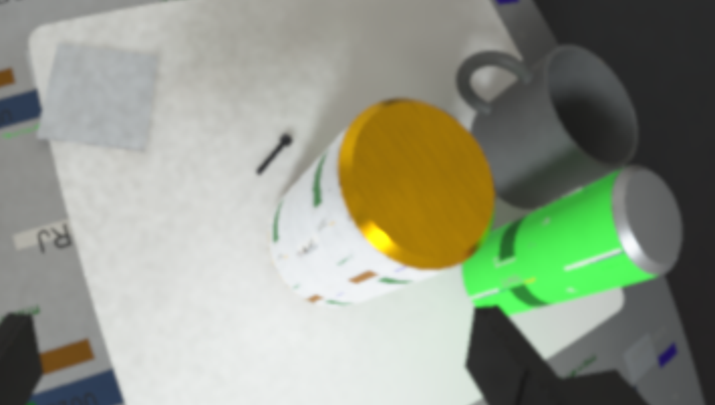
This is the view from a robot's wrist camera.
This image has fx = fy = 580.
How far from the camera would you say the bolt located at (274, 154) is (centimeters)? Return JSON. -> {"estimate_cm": 32.2}
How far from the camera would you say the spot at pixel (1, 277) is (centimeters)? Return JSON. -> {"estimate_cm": 24.8}
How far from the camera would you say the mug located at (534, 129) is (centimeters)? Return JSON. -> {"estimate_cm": 33.1}
